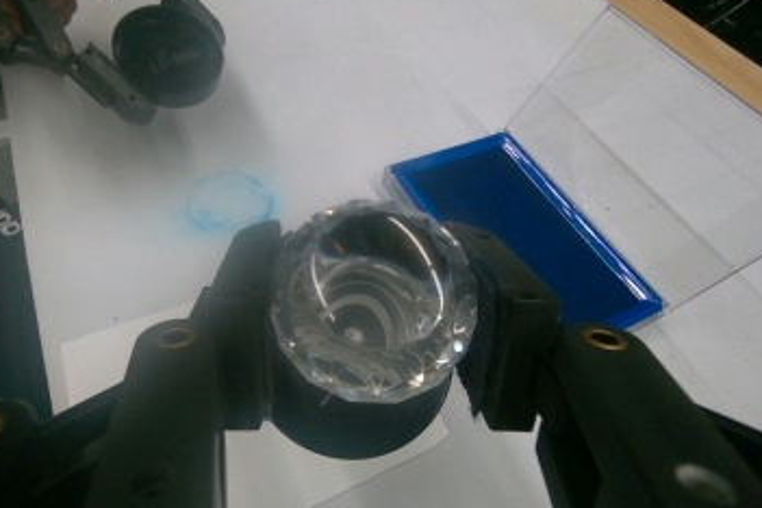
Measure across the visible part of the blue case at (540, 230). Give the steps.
Actual size ≈ 13.8 cm
Edges: (435, 153), (651, 313)
Apparent size = √((651 - 435)² + (313 - 153)²) = 269 px
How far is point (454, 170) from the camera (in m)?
0.274
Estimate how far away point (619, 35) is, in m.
0.245
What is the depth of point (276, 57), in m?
0.342
